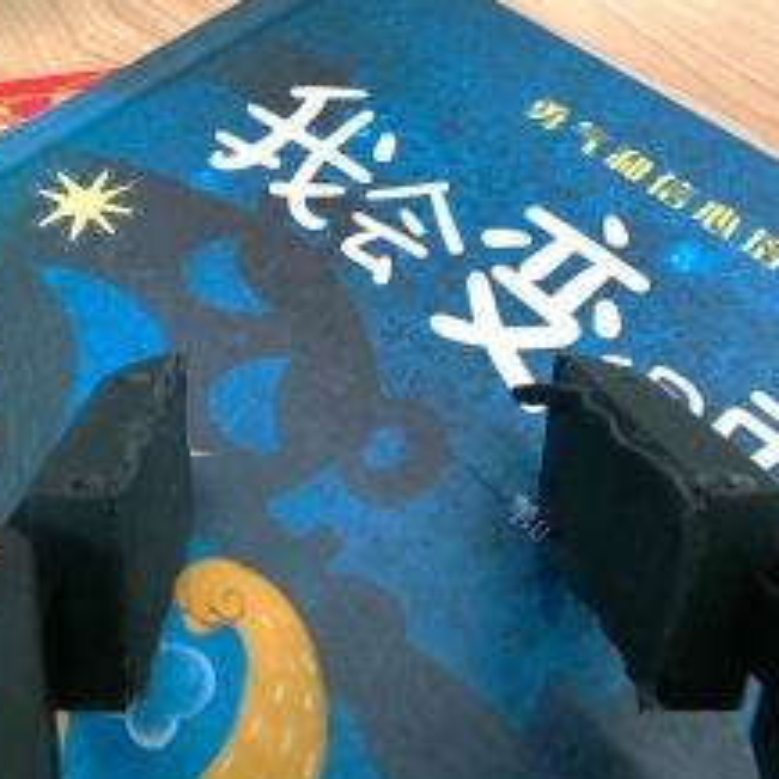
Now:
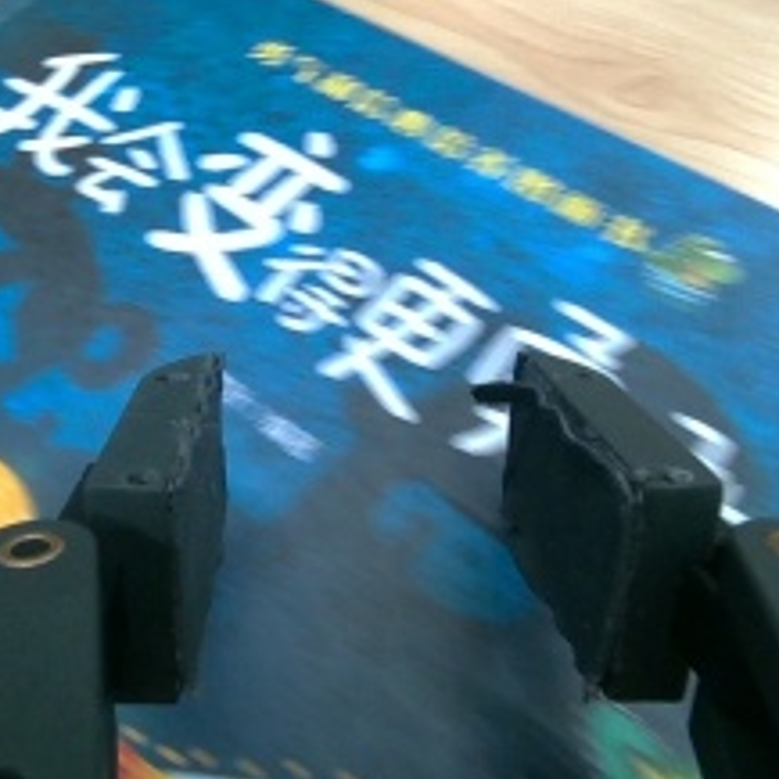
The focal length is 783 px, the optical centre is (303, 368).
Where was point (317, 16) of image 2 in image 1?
[593, 75]
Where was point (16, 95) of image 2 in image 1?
[258, 126]
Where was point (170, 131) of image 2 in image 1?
[440, 192]
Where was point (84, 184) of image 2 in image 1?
[346, 245]
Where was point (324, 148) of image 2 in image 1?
[621, 237]
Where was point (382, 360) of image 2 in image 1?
hidden
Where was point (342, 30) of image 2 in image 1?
[624, 96]
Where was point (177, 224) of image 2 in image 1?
[461, 308]
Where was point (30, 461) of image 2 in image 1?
[306, 587]
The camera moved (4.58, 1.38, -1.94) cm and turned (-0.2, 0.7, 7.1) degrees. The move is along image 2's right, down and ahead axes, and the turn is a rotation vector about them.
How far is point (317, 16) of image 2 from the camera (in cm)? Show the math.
In image 1: (593, 75)
Lens distortion: small
With the camera's turn undone = (593, 75) rotated by (0.2, -0.7, -7.1) degrees = (544, 40)
Parallax in x = 544 − 317 = 227 px
Pixels from centre = 544 − 303 = 241 px
Depth = (focal length × move right − pixels from centre × move ahead) ÷ parallax = (783 × 4.58 − 241 × (-1.94)) ÷ 227 = (3586.14 − (-467.54)) ÷ 227 = 4053.68 ÷ 227 = 17.9 cm
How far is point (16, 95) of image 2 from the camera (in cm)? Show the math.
In image 1: (258, 126)
Lens distortion: small
With the camera's turn undone = (258, 126) rotated by (0.2, -0.7, -7.1) degrees = (219, 131)
Parallax in x = 219 − 16 = 203 px
Pixels from centre = 219 − 303 = -84 px
Depth = (focal length × move right − pixels from centre × move ahead) ÷ parallax = (783 × 4.58 − (-84) × (-1.94)) ÷ 203 = (3586.14 − 162.96) ÷ 203 = 3423.18 ÷ 203 = 16.9 cm
